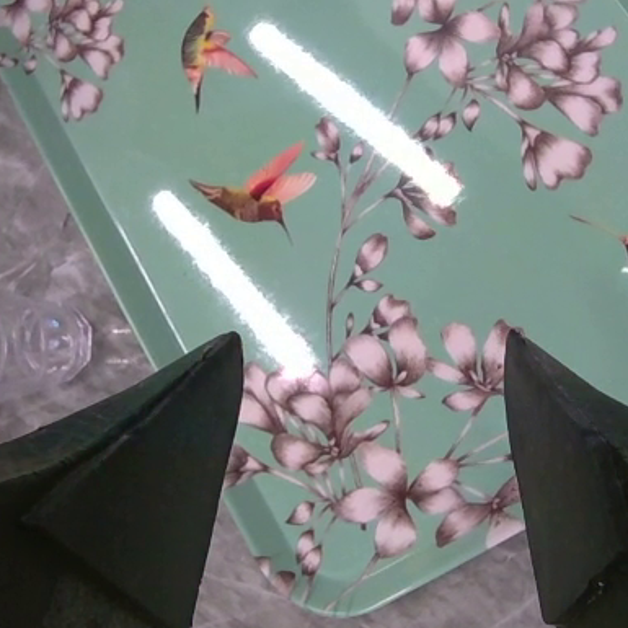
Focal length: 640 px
Prompt: Please estimate the fingertips' distance from the mint-green blossom-printed tray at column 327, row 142.
Response: Measured from the fingertips, the mint-green blossom-printed tray is 20.6 centimetres away.

